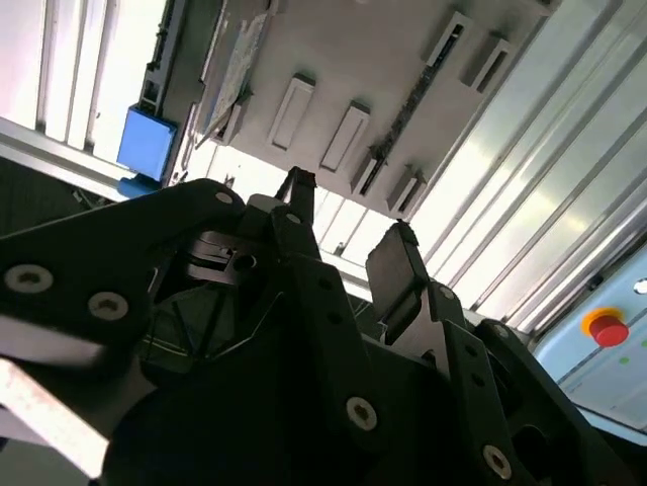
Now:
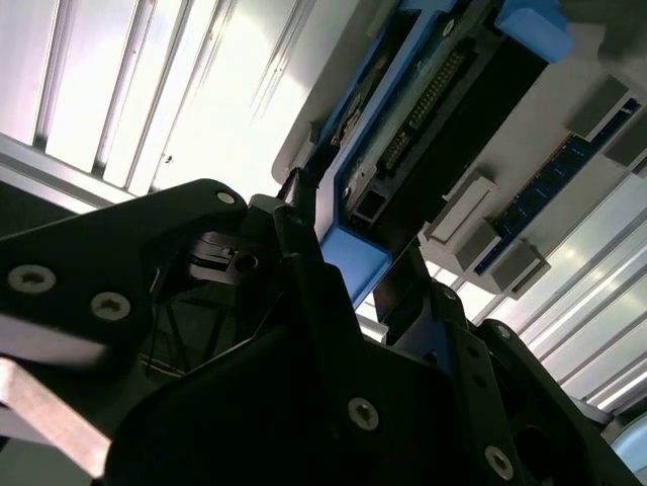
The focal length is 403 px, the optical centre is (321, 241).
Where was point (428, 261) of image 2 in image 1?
[330, 192]
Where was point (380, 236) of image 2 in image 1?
[163, 115]
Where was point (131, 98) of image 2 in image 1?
[57, 63]
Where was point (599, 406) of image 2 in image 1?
[519, 327]
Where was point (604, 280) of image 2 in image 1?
[494, 202]
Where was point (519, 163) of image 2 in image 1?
[387, 94]
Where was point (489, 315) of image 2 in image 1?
hidden
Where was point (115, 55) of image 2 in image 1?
[37, 26]
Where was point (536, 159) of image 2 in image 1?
[402, 89]
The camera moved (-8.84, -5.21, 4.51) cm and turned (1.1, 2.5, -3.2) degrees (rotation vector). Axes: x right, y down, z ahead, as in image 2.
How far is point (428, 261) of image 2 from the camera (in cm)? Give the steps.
Match in image 1: (330, 192)
Lens distortion: small
Without the rotation = (330, 192) rotated by (-1.1, -2.5, 3.2) degrees = (315, 200)
Shift in x = 315 − 428 = -113 px
Pixels from centre = 315 − 321 = -6 px
Depth = (focal length × move right − pixels from centre × move ahead) / shift = (403 × (-8.84) − (-6) × 4.51) / (-113) = (-3562.52 − (-27.06)) / (-113) = -3535.46 / (-113) = 31.3 cm
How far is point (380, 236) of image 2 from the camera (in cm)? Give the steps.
Match in image 1: (163, 115)
Lens distortion: small
Without the rotation = (163, 115) rotated by (-1.1, -2.5, 3.2) degrees = (151, 112)
Shift in x = 151 − 380 = -229 px
Pixels from centre = 151 − 321 = -170 px
Depth = (focal length × move right − pixels from centre × move ahead) / shift = (403 × (-8.84) − (-170) × 4.51) / (-229) = (-3562.52 − (-766.7)) / (-229) = -2795.82 / (-229) = 12.2 cm
